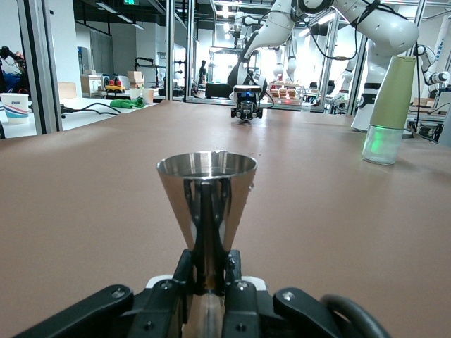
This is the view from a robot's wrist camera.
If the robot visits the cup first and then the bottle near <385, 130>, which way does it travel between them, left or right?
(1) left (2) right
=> (2) right
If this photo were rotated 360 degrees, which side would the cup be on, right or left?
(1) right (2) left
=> (2) left
